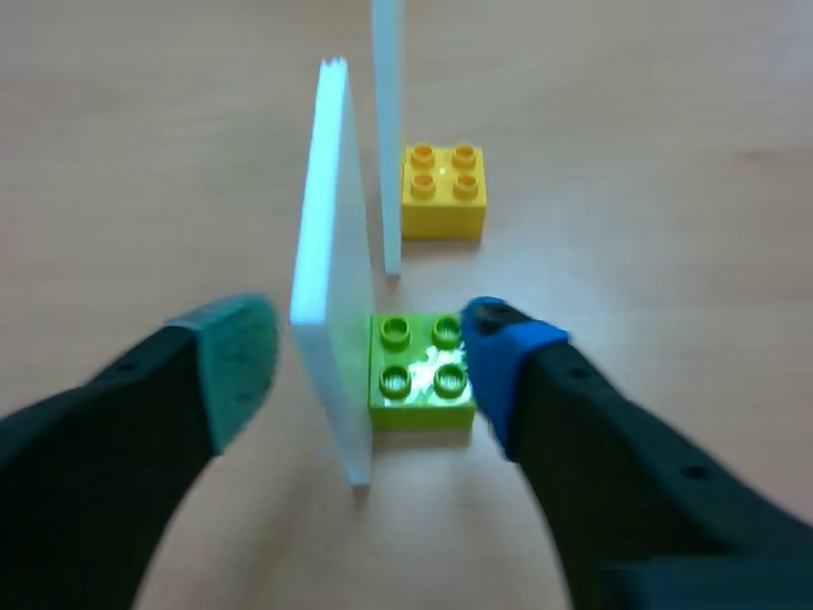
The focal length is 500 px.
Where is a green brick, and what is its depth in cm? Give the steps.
Position in the image: (422, 371)
Opposite edges: (423, 313), (423, 430)
Apparent span = 430 - 313 = 117 px
Actual span: about 3.9 cm
Depth = focal length * actual span / apparent span = 500 * 3.9 / 117 = 16.7 cm
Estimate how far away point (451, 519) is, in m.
0.148
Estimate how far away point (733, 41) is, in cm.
26.9
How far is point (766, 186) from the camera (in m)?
0.214
